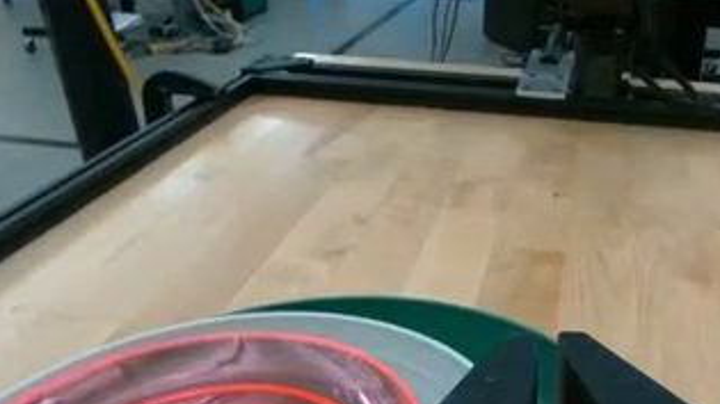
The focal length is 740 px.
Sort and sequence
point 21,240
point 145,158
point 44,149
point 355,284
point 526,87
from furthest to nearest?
point 44,149, point 526,87, point 145,158, point 21,240, point 355,284

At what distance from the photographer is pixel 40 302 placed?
0.459m

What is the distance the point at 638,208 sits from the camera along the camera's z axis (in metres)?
0.543

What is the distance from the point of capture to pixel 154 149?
67.2cm

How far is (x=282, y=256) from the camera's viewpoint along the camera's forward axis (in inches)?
19.69

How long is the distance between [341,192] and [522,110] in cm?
25.9

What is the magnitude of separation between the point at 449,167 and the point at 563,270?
0.188 metres

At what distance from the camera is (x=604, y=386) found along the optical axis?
0.269 feet

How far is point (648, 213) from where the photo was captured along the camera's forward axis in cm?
53.4

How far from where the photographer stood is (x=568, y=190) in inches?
22.82

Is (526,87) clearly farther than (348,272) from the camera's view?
Yes

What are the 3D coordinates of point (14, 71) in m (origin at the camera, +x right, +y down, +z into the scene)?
(-1.805, -0.682, 4.306)

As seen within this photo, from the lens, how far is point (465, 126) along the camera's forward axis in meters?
0.728

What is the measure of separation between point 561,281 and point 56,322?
0.294 metres

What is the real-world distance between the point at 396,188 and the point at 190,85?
28.0 centimetres

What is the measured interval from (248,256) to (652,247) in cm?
27.3

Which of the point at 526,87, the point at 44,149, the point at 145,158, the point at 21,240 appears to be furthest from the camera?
the point at 44,149

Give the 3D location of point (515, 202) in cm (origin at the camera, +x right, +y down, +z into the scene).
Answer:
(12.0, 0.0, 56.1)

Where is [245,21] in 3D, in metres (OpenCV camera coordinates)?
(-0.715, -1.166, 5.066)

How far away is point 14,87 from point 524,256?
4038 millimetres

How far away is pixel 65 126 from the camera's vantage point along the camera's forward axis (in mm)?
3520

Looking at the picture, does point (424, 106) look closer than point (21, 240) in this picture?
No

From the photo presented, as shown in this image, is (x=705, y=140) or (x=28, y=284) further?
(x=705, y=140)
